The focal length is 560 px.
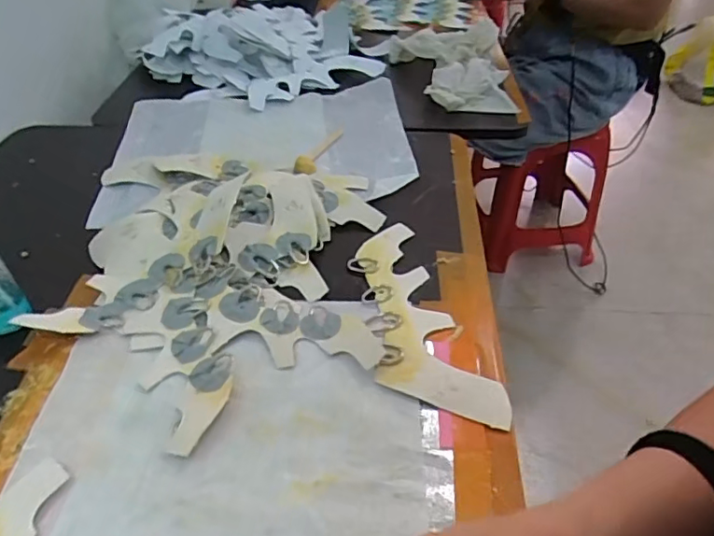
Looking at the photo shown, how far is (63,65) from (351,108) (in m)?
0.59

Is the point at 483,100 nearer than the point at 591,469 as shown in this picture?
Yes

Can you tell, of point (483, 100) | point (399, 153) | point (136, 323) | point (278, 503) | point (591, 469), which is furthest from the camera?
point (591, 469)

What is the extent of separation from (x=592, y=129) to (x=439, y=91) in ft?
2.51

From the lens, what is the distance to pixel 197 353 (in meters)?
0.43

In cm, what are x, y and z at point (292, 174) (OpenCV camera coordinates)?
(-7.2, -10.5, 62.0)

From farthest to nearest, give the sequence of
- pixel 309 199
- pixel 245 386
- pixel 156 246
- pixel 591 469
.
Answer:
pixel 591 469
pixel 309 199
pixel 156 246
pixel 245 386

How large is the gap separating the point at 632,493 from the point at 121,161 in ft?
1.98

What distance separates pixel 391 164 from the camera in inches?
25.50

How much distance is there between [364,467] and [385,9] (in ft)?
3.28

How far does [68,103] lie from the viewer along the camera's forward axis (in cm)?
100.4

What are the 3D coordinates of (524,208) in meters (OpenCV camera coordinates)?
(0.580, -0.207, 1.947)

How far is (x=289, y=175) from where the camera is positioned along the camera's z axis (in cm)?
61.0

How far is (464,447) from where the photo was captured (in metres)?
0.39

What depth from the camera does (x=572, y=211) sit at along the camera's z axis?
1792 mm

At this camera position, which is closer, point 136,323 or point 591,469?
point 136,323

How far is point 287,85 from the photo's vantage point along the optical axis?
791mm

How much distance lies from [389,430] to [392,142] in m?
0.40

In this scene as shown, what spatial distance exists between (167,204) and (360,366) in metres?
0.27

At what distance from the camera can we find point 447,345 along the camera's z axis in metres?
0.45

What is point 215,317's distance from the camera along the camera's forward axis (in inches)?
17.91

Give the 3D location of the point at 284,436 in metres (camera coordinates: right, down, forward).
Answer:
(-0.050, 0.116, 0.389)

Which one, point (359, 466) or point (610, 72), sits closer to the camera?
point (359, 466)
